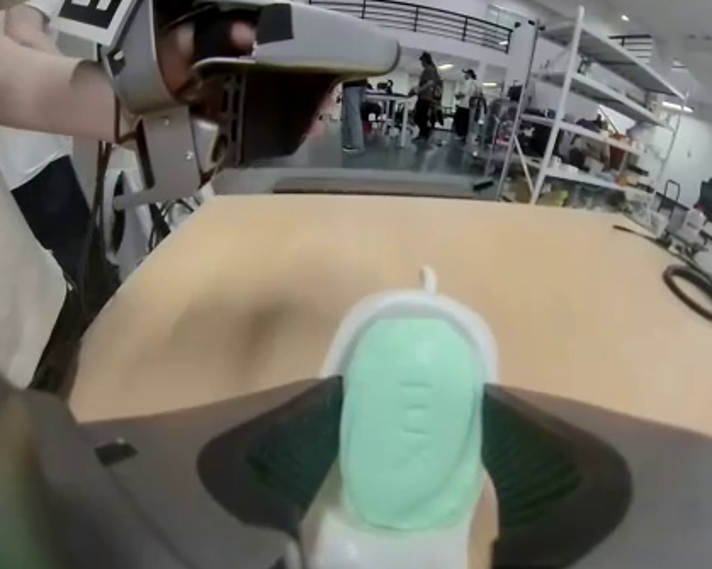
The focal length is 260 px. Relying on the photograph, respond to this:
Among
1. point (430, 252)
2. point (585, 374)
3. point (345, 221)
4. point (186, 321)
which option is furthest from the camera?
point (345, 221)

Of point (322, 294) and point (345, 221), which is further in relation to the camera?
point (345, 221)

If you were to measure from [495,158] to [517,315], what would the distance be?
3.077m

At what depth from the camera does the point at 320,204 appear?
1.526ft

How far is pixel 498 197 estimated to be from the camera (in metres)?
2.467

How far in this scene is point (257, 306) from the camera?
0.265 m

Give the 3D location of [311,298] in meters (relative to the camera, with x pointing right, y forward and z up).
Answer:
(-0.046, 0.272, -0.014)

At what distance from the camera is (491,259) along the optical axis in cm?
32.3

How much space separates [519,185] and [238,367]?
2.882 meters

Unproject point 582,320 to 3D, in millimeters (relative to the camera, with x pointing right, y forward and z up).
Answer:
(257, 227, -49)

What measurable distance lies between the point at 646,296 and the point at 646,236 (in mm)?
337

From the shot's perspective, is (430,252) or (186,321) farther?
(430,252)

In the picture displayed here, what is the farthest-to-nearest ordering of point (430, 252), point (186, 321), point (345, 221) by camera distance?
point (345, 221)
point (430, 252)
point (186, 321)

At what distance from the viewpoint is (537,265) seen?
30.9 centimetres

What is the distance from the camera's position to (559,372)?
185mm

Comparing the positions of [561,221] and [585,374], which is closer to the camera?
[585,374]

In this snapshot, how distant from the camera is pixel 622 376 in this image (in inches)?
6.53

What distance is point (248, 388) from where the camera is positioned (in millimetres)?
197

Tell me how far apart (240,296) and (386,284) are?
0.521 feet

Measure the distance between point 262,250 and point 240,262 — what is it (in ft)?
0.114

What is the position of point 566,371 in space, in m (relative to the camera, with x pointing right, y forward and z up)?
(0.190, 0.185, -0.088)

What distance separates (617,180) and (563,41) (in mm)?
1618

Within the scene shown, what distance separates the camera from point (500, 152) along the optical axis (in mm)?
2608
